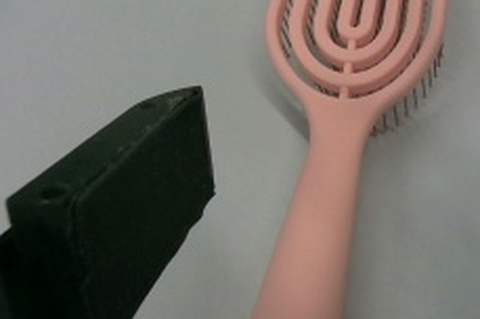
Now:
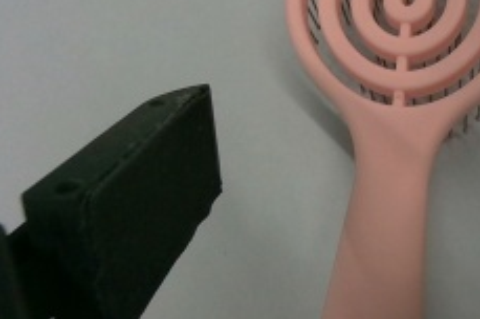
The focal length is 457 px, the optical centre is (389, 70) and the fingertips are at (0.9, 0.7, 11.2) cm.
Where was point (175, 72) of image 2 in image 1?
[173, 80]
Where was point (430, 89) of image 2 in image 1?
[368, 86]
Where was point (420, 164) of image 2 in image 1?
[356, 140]
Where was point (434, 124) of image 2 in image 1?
[369, 111]
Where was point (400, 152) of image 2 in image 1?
[341, 134]
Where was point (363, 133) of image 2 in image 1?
[316, 120]
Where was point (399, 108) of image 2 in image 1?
[343, 99]
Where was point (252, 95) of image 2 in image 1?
[236, 98]
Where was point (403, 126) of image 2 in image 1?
[345, 114]
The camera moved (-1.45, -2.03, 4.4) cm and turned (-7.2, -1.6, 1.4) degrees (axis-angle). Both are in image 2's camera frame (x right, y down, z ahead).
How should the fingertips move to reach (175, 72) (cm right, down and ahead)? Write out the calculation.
Same point in image 1: (173, 80)
Lens distortion: small
Without the rotation = (173, 80) rotated by (7.2, 1.6, -1.4) degrees = (187, 28)
Disparity in y = 28 − 72 = -44 px
Pixels from centre = 28 − 70 = -42 px
Depth = (focal length × move down − pixels from centre × move ahead) ÷ disparity = (457 × (-2.03) − (-42) × 4.4) ÷ (-44) = (-927.71 − (-184.8)) ÷ (-44) = -742.91 ÷ (-44) = 16.9 cm
Right of the camera = (x − centre x) × depth ÷ focal length = (175 − 389) × 16.9 ÷ 457 = -7.9 cm
Down from the camera = (y − centre y) × depth ÷ focal length = (72 − 70) × 16.9 ÷ 457 = 0.1 cm
From the fingertips = (right, down, depth) − fingertips = (-7.9, 0.1, 16.9) − (0.9, 0.7, 11.2) = (-8.8, -0.6, 5.7) cm
Between the fingers? no
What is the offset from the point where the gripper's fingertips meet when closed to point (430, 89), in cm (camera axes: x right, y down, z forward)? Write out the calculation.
Same point in image 1: (368, 86)
Lens distortion: small
Without the rotation = (368, 86) rotated by (7.2, 1.6, -1.4) degrees = (380, 29)
Disparity in y = 29 − 89 = -60 px
Pixels from centre = 29 − 70 = -41 px
Depth = (focal length × move down − pixels from centre × move ahead) ÷ disparity = (457 × (-2.03) − (-41) × 4.4) ÷ (-60) = (-927.71 − (-180.4)) ÷ (-60) = -747.31 ÷ (-60) = 12.5 cm
Right of the camera = (x − centre x) × depth ÷ focal length = (430 − 389) × 12.5 ÷ 457 = 1.1 cm
Down from the camera = (y − centre y) × depth ÷ focal length = (89 − 70) × 12.5 ÷ 457 = 0.5 cm
From the fingertips = (right, down, depth) − fingertips = (1.1, 0.5, 12.5) − (0.9, 0.7, 11.2) = (0.2, -0.2, 1.3) cm
Between the fingers? maybe
